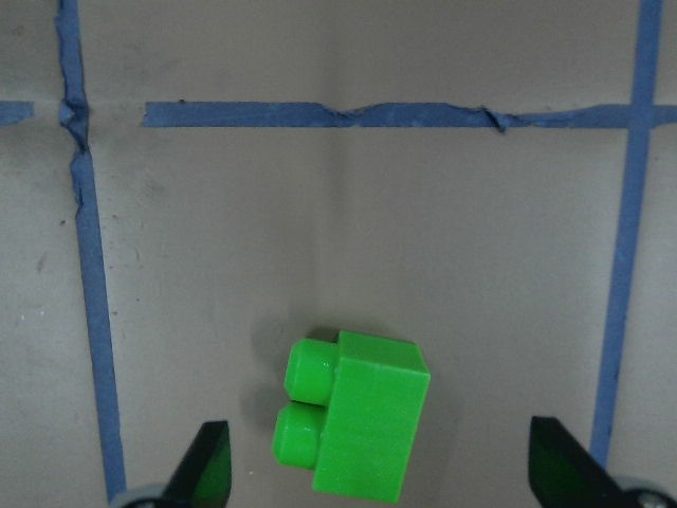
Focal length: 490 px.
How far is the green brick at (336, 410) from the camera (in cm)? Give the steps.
True span ≈ 5.5 cm
Opposite edges: (291, 402), (416, 426)
Span in pixels = √((416 − 291)² + (426 − 402)²) = 127 px
Depth = focal length × true span ÷ span in pixels = 490 × 5.5 ÷ 127 = 21.2 cm
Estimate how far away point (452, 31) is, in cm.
19.9
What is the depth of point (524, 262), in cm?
22.1
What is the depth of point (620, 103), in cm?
20.7
